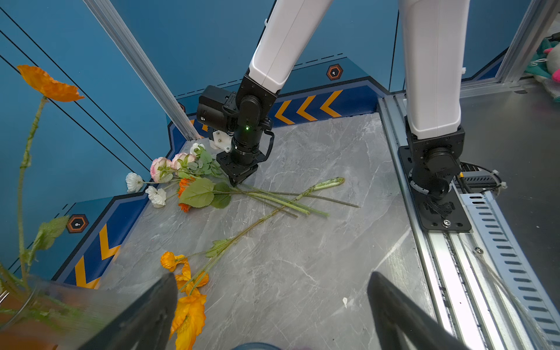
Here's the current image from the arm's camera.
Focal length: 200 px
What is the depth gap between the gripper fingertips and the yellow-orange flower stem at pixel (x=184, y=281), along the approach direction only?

roughly 20.6 centimetres

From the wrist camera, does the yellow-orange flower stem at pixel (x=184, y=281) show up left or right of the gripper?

left

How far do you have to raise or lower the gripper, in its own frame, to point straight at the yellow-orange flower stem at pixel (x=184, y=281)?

28.3 centimetres down

